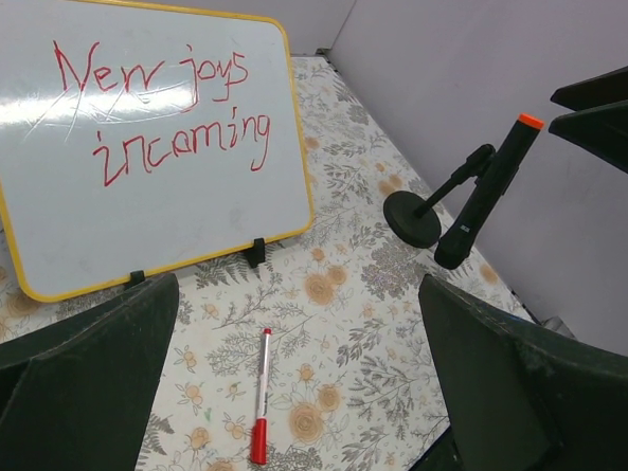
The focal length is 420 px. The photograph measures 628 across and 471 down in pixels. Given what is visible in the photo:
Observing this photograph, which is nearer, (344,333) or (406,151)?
(344,333)

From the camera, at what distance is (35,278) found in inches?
14.44

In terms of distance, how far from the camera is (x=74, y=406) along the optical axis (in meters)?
0.084

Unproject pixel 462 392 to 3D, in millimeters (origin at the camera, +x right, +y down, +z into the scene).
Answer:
(41, 43, 114)

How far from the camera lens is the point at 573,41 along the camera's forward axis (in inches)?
25.07

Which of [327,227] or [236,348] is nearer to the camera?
[236,348]

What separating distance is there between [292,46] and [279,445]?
2.593 ft

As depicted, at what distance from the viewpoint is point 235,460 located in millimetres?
398

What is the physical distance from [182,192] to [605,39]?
63.6 cm

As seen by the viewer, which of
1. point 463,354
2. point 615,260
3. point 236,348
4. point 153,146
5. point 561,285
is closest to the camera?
point 463,354

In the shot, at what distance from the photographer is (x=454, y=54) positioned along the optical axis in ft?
2.526

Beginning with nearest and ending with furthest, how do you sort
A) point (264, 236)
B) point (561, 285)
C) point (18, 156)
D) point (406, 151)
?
1. point (18, 156)
2. point (264, 236)
3. point (561, 285)
4. point (406, 151)

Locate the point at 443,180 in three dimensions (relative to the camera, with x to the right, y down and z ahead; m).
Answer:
(0.265, -0.113, 0.859)

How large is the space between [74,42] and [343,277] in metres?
0.418

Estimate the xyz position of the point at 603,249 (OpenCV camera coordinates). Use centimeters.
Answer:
(47.7, 2.3, 69.0)

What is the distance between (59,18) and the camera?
0.373 metres

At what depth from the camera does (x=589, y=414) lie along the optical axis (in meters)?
0.063

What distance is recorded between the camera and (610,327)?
0.717 meters

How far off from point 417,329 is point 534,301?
332mm

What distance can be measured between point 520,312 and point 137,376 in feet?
2.488

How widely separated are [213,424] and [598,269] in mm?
664

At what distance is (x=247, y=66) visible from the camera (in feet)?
1.651

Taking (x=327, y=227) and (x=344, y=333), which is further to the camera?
(x=327, y=227)
